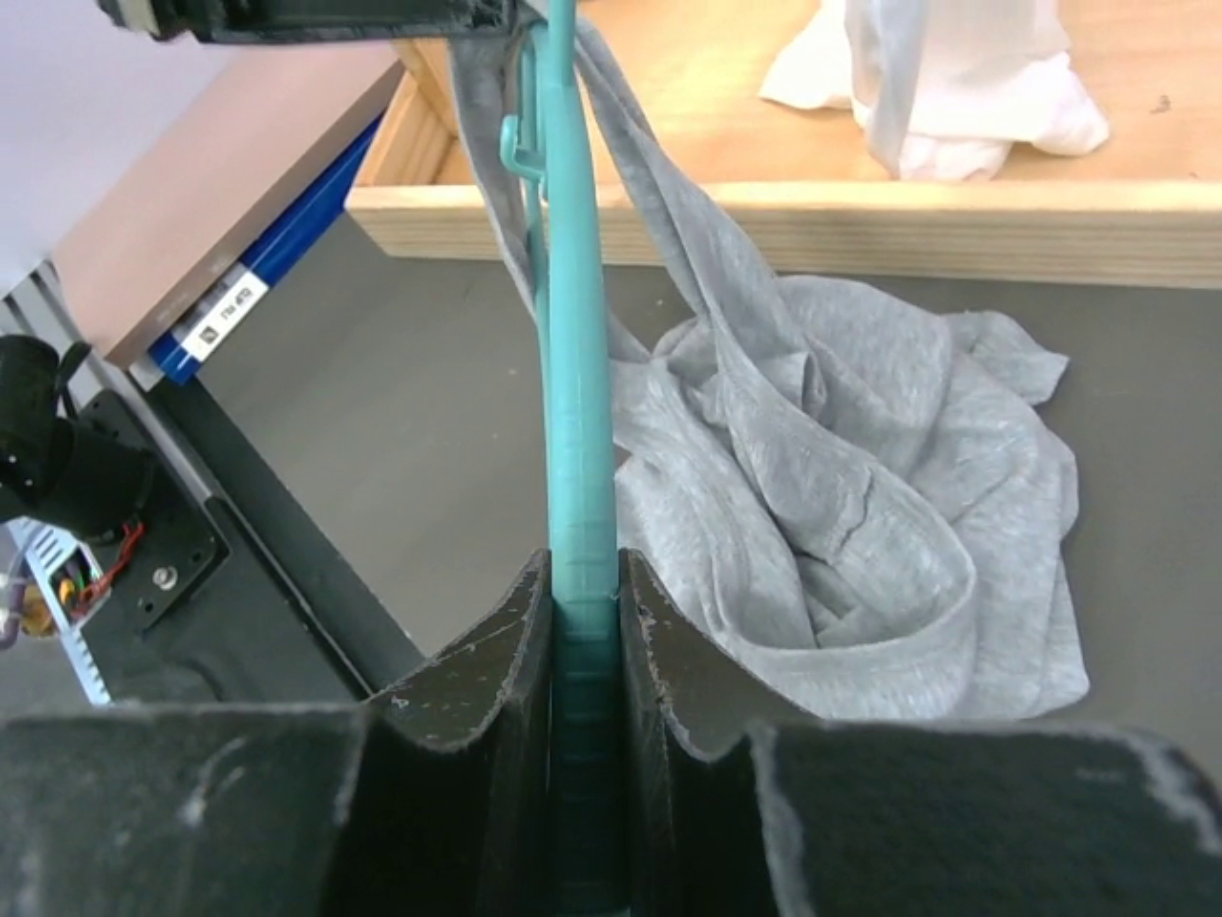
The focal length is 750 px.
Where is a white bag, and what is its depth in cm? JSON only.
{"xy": [948, 81], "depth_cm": 34.7}
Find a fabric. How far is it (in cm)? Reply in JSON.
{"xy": [846, 486], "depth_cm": 29.3}
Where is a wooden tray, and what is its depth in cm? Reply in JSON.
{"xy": [1121, 214], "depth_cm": 29.9}
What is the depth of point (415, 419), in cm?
44.4
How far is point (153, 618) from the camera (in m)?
0.44
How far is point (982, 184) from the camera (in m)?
0.32
